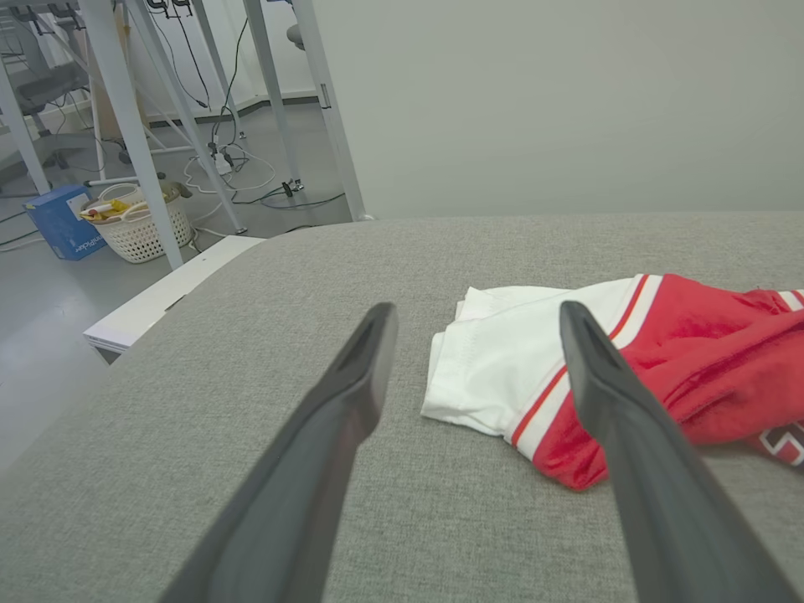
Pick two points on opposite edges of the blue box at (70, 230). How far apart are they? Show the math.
True span ≈ 20.5 cm
Edges: (52, 190), (83, 257)
Span in pixels = √((83 − 52)² + (257 − 190)²) = 74 px
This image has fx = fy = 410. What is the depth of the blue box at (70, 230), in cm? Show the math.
Depth = focal length × true span ÷ span in pixels = 410 × 20.5 ÷ 74 = 113.6 cm
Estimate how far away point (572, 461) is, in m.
0.174
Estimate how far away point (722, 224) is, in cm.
34.5
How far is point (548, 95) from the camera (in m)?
0.523
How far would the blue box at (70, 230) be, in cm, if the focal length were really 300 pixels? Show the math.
Depth = focal length × true span ÷ span in pixels = 300 × 20.5 ÷ 74 = 83.1 cm
